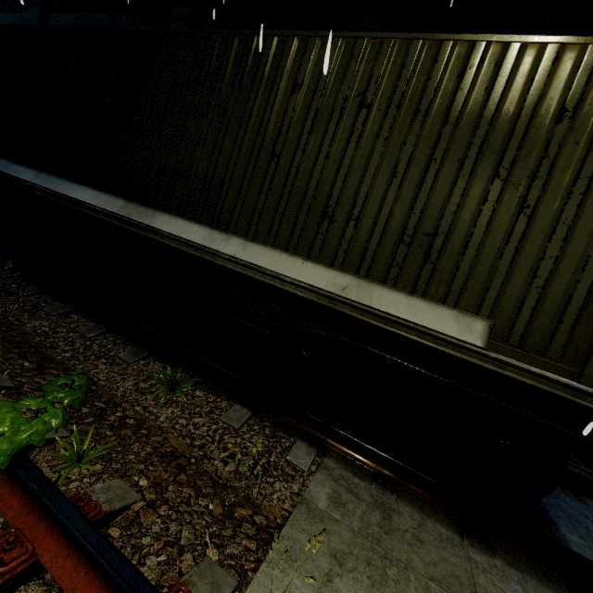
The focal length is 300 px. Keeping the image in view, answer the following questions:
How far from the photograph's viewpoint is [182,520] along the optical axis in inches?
71.9

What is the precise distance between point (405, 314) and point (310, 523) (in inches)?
70.0

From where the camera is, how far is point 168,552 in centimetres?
161

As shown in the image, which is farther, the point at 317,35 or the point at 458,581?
the point at 317,35

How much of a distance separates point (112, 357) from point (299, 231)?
8.64 ft

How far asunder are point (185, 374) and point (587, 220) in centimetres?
407

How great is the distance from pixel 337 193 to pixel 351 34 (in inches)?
65.0

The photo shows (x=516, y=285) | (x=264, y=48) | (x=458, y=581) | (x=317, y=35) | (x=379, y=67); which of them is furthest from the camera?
(x=264, y=48)

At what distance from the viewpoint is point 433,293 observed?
2785 mm

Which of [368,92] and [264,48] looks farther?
[264,48]

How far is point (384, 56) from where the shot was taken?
2.97 meters

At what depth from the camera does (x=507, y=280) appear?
2.56 meters

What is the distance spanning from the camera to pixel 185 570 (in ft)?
5.06

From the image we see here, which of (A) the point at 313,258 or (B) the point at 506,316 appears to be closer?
(B) the point at 506,316

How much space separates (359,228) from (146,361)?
2.92 meters

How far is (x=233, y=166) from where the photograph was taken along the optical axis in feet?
11.9

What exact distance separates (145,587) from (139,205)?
4.12 metres

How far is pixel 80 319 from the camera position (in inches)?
162

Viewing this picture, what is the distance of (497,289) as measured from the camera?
257 centimetres

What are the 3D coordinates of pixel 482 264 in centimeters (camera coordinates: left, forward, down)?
(-166, 264, -28)

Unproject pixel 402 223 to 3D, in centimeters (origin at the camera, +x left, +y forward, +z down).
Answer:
(-104, 289, -71)

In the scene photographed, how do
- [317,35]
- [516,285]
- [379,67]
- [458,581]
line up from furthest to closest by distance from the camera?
[317,35] → [379,67] → [516,285] → [458,581]

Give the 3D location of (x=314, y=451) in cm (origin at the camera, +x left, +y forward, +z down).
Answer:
(-17, 284, 149)
